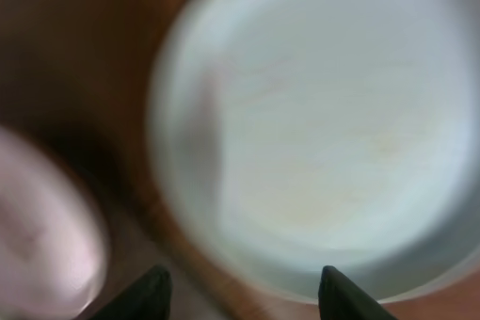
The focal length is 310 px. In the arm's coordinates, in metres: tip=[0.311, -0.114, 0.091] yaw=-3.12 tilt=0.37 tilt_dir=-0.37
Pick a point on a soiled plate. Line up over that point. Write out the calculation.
Soiled plate: at (343, 120)
Going straight down, the gripper lands at: (298, 181)
Gap right in the image ≈ 0.023 m
Gap up in the image ≈ 0.039 m
Image right, in the arm's axes = (cos(yaw), sin(yaw)) = (cos(-3.12), sin(-3.12)) = (-1.000, -0.022)
Image up, in the arm's axes = (-sin(yaw), cos(yaw)) = (0.022, -1.000)
Move = gap right × image right + gap up × image up = 0.023 × (-1.000, -0.022) + 0.039 × (0.022, -1.000) = (-0.022, -0.040) m
New position = tip + move = (0.311, -0.114) + (-0.022, -0.040) = (0.289, -0.154) m
Length of the move = √((-0.022)² + (-0.040)²) = 0.046 m
Already lined up (within 0.02 m)? 0.046 ≥ 0.02, so no
